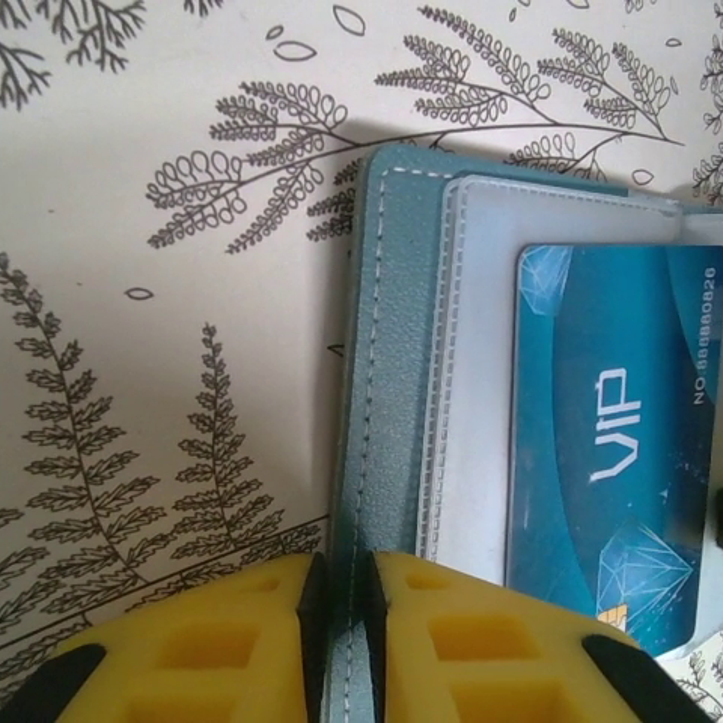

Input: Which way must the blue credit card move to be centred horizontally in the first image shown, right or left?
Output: left
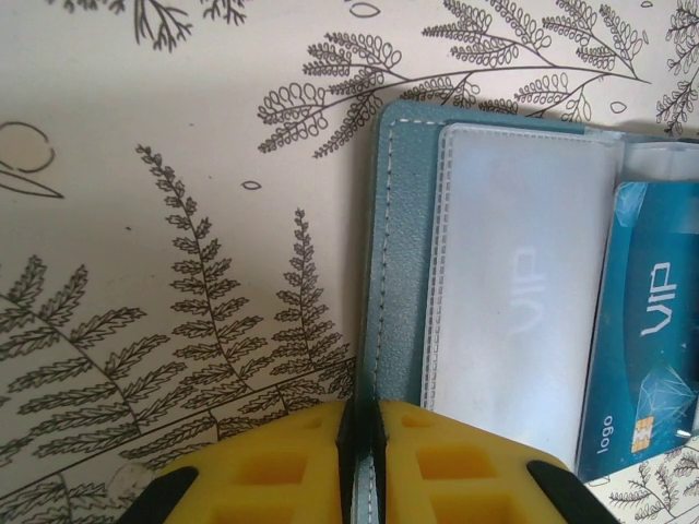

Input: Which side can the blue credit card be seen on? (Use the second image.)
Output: right
